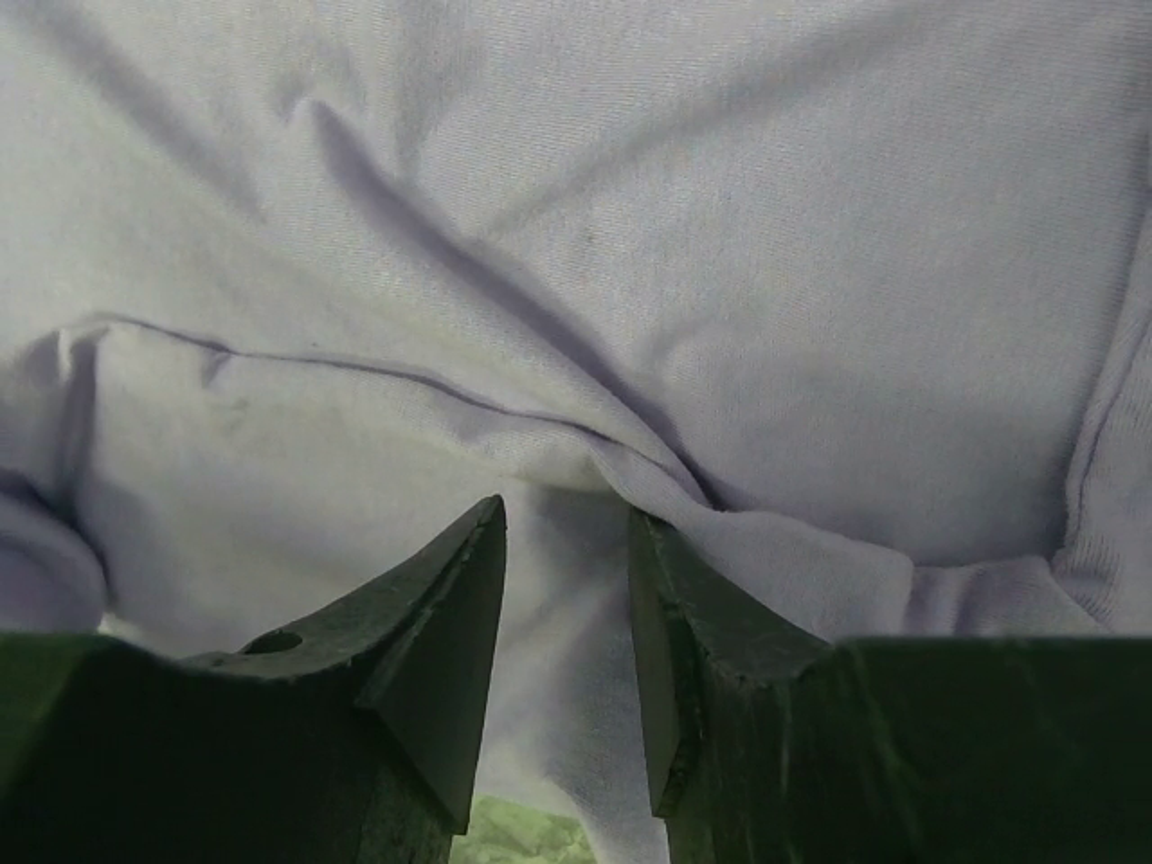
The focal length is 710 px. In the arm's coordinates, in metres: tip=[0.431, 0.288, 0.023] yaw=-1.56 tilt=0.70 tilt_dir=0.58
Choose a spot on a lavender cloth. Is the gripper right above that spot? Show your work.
Lavender cloth: at (782, 278)
Where the gripper would land: (580, 503)
Offset right in the picture ~ 0.041 m
Offset up in the picture ~ 0.050 m
Picture right, in the arm's axes = (cos(yaw), sin(yaw)) = (cos(-1.56), sin(-1.56)) = (0.011, -1.000)
Picture up, in the arm's axes = (-sin(yaw), cos(yaw)) = (1.000, 0.011)
Move = offset right * picture right + offset up * picture up = 0.041 * (0.011, -1.000) + 0.050 * (1.000, 0.011) = (0.050, -0.040) m
Goal = tip + move = (0.431, 0.288) + (0.050, -0.040) = (0.481, 0.248) m
Distance to move = sqrt(0.050**2 + (-0.040)**2) = 0.064 m
Lined up (within 0.02 m)? 0.064 >= 0.02, so no
